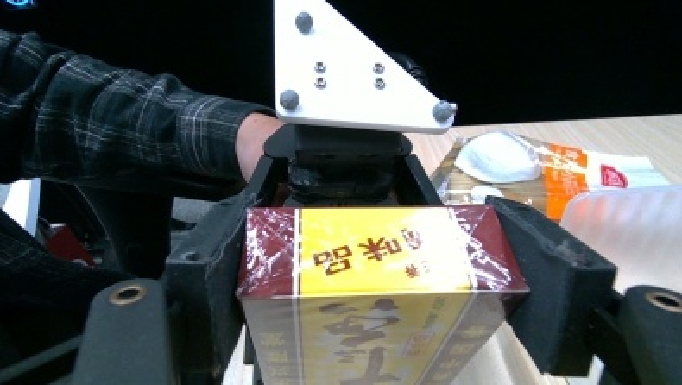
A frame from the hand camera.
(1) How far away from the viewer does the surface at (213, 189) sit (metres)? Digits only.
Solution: 0.340
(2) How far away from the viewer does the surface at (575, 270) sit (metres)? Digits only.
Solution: 0.065
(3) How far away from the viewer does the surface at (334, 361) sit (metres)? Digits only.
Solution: 0.094
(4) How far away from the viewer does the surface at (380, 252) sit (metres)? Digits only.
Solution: 0.078
